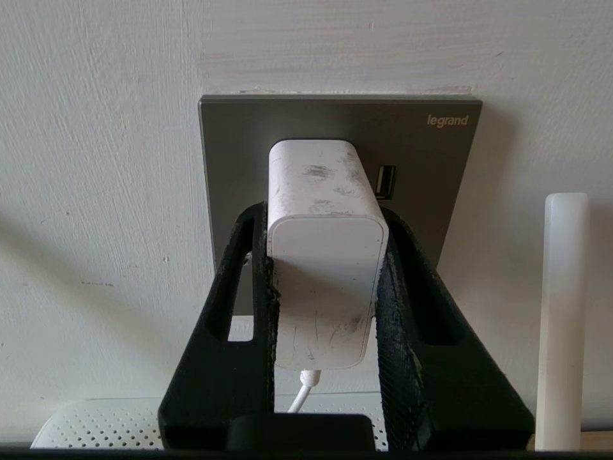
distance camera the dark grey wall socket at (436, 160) It's roughly 143mm from the lens.
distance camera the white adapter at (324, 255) It's roughly 104mm from the lens.
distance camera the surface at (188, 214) It's roughly 153mm from the lens.
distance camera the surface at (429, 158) It's roughly 142mm from the lens.
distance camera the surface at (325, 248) It's roughly 103mm from the lens.
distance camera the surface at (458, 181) It's roughly 148mm from the lens.
